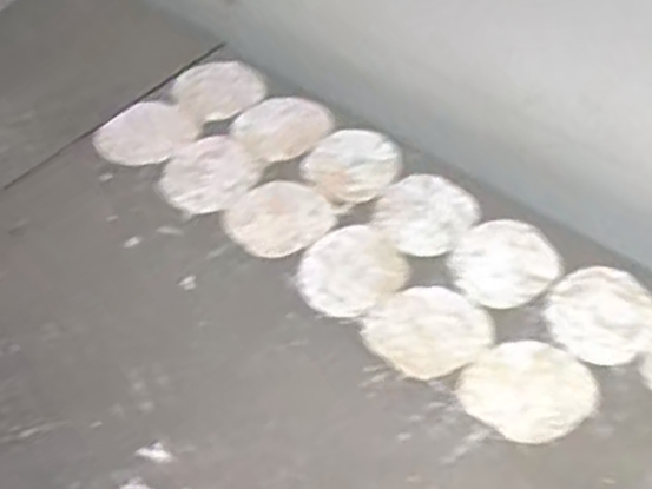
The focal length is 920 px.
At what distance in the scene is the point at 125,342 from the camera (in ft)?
2.253

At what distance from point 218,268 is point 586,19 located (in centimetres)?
34.1

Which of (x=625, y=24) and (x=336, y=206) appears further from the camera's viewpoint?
(x=336, y=206)

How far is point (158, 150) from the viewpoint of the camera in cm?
81.6

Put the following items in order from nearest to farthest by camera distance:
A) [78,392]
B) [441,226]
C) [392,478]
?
[392,478], [78,392], [441,226]

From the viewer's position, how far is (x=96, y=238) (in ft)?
2.494

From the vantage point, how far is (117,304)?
2.354 ft

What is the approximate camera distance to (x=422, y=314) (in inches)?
26.99

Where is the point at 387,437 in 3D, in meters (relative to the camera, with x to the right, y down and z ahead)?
(0.042, 0.131, 0.618)

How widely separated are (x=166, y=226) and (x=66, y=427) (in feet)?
0.641

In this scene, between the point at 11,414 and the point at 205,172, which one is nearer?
the point at 11,414

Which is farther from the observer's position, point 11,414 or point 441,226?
point 441,226

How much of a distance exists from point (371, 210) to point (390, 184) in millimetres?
31

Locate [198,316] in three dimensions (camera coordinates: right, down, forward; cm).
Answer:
(-9.7, 5.5, 70.5)

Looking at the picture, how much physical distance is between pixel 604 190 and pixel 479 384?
0.614ft

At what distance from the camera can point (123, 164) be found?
2.656 ft

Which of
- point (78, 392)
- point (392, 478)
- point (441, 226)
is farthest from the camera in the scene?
point (441, 226)

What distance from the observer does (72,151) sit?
83.5 cm

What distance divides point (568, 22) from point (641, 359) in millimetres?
258

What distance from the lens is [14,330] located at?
2.307 ft

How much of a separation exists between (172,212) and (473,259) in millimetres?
254

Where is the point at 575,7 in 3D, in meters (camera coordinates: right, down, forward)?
(0.187, -0.177, 0.688)

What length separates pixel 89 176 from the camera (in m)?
0.802
